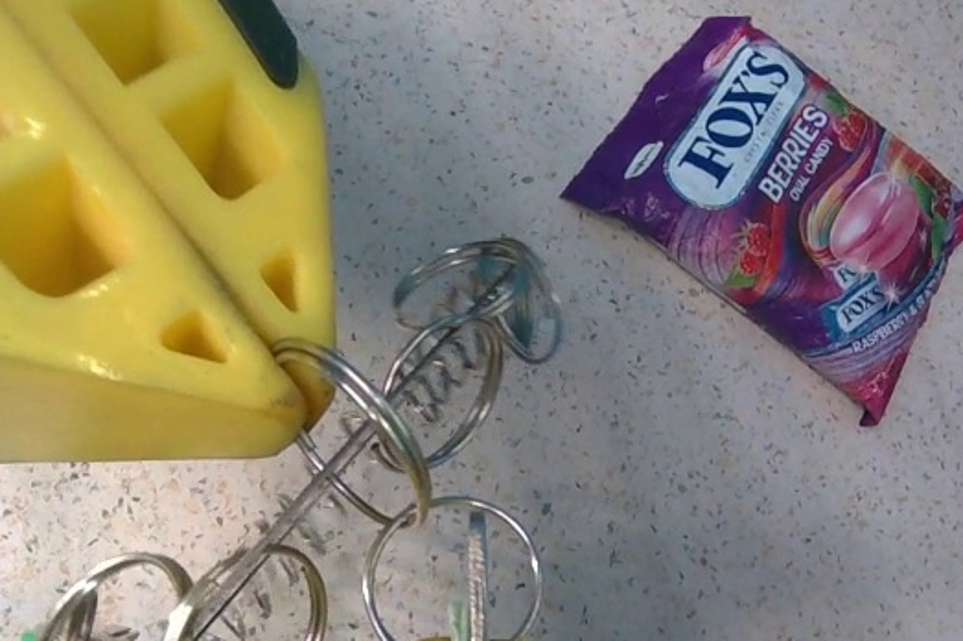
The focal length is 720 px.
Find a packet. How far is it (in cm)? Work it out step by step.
Position in the image: (783, 198)
Opposite edges: (640, 96), (926, 312)
Span in the image = sqrt((926 - 640)^2 + (312 - 96)^2) = 358 px
Physical span: about 15.6 cm
Depth = focal length * physical span / span in the image = 720 * 15.6 / 358 = 31.4 cm
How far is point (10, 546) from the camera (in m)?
0.215
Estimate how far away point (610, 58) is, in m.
0.329
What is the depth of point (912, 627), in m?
0.296
